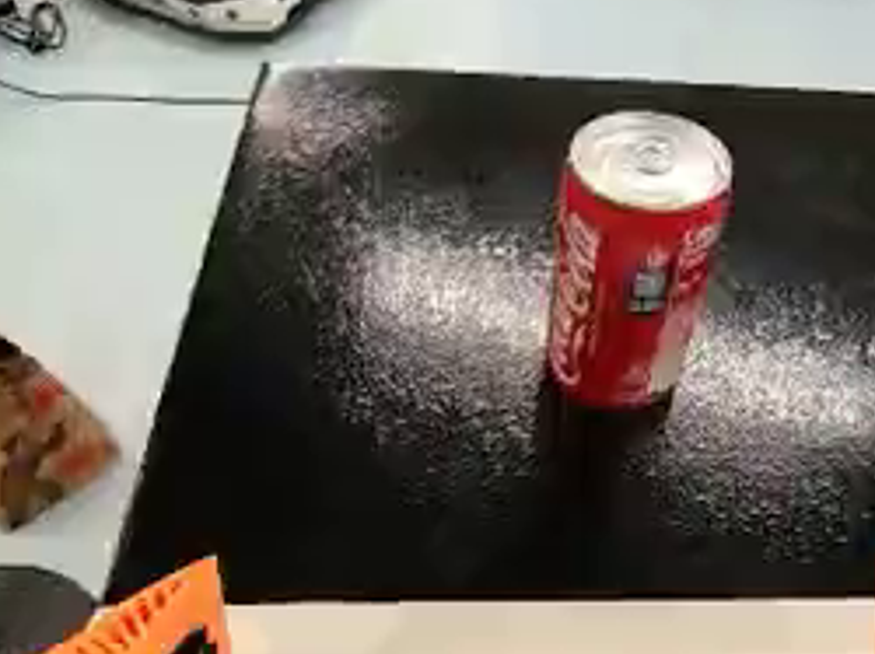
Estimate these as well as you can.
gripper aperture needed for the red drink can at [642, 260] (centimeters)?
5 centimeters
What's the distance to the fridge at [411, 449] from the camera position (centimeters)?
33 centimeters
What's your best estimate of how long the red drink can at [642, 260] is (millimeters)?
115 millimeters
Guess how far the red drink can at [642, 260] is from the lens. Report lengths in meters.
0.28 meters
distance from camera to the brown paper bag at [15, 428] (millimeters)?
1034 millimeters
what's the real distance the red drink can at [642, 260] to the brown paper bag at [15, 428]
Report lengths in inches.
40 inches
